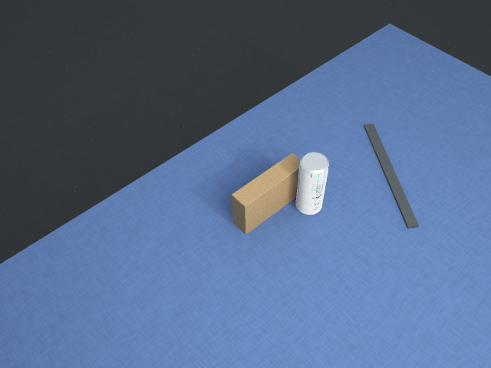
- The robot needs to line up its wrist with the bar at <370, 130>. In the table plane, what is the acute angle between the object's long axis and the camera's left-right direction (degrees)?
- 82°
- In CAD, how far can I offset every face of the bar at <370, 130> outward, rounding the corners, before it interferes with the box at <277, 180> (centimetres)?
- 18.1 cm
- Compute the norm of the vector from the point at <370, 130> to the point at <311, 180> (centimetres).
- 30.2 cm
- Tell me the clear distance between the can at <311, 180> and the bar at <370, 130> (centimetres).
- 15.0 cm
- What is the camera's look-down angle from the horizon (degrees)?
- 51°
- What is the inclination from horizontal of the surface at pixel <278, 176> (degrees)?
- 1°
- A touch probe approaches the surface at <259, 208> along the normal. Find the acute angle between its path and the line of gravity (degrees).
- 90°
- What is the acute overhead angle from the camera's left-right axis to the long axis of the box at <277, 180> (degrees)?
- 41°
